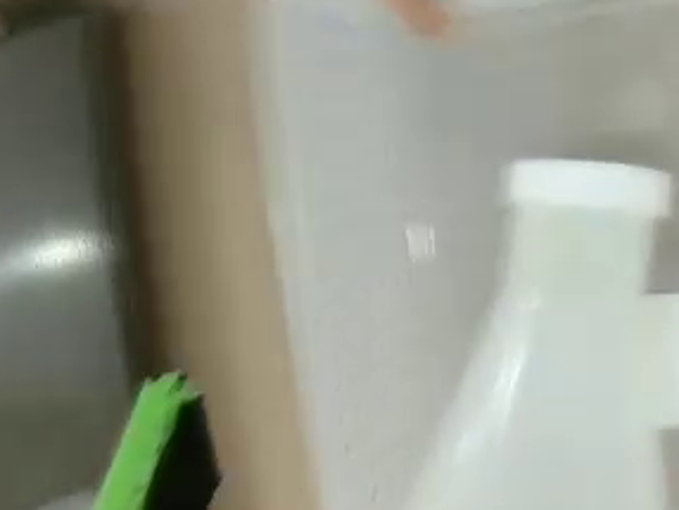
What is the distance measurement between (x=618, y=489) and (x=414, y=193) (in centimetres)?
14.1

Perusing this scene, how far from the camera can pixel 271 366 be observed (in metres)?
0.389

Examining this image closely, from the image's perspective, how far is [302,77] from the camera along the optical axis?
0.284m

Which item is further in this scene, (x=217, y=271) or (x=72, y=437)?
(x=72, y=437)

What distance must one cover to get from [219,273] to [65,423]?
149 millimetres

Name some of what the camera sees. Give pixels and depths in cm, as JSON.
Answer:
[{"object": "flask", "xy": [556, 399], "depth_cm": 32.2}]

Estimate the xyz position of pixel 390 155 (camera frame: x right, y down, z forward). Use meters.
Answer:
(0.019, -0.038, 0.324)

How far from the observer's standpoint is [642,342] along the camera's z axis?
301mm

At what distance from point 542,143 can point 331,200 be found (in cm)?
8.2

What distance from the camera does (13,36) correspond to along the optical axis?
1.459 ft

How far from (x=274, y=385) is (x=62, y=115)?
17.9cm

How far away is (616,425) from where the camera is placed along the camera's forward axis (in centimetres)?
31.1

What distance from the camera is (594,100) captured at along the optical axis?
29.7cm

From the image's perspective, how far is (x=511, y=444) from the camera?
0.335m

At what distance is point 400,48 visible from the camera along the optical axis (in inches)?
13.00

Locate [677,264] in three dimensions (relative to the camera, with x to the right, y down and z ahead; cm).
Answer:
(12.0, 0.5, 29.1)

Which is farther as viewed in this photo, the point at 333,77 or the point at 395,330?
the point at 395,330

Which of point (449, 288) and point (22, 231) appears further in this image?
point (22, 231)
